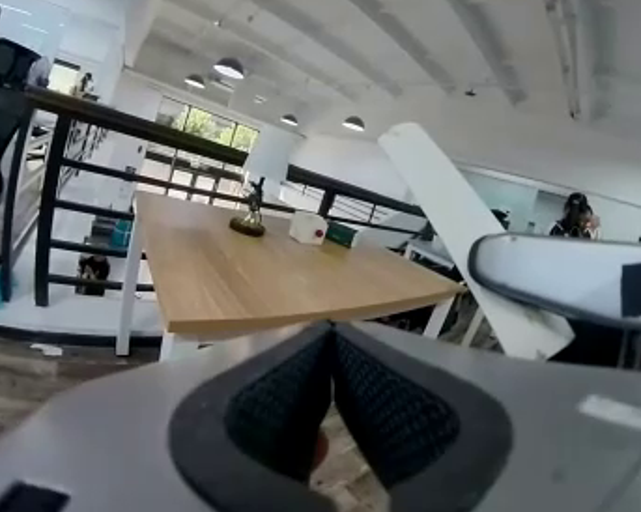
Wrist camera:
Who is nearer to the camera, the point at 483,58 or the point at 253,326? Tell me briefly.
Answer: The point at 253,326 is closest.
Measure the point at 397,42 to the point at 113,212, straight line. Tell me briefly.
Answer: About 15.0 ft, straight-line.
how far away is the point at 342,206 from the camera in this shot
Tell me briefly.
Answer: Maybe 19.9 ft.
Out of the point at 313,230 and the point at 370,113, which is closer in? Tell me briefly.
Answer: Looks like the point at 313,230.
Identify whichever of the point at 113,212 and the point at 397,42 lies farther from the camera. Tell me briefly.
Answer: It would be the point at 397,42.
